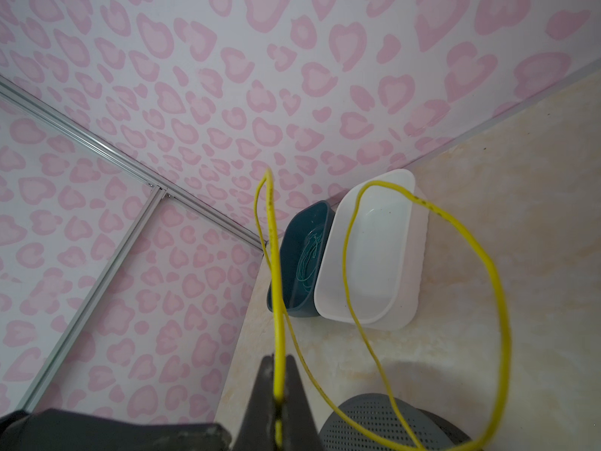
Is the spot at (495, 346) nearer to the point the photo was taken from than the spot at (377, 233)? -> yes
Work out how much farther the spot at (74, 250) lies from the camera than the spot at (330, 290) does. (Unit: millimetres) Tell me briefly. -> Close to 141 millimetres.
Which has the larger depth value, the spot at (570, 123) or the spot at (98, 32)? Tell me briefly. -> The spot at (98, 32).
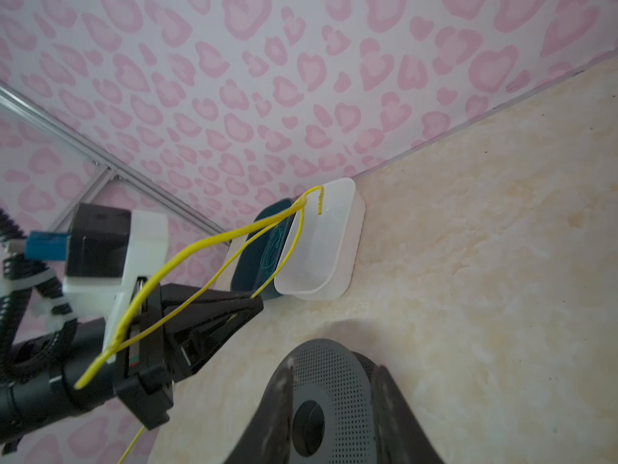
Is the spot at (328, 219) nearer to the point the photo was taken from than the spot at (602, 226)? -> no
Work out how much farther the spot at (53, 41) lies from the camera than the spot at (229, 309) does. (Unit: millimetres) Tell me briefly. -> Close to 353 millimetres.
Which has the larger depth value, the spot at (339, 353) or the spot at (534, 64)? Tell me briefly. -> The spot at (534, 64).
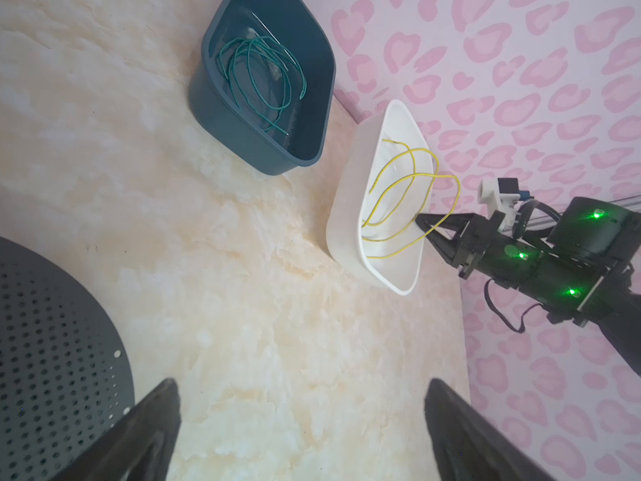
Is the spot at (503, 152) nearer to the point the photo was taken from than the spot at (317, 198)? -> no
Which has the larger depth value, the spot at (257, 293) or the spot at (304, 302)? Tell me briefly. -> The spot at (304, 302).
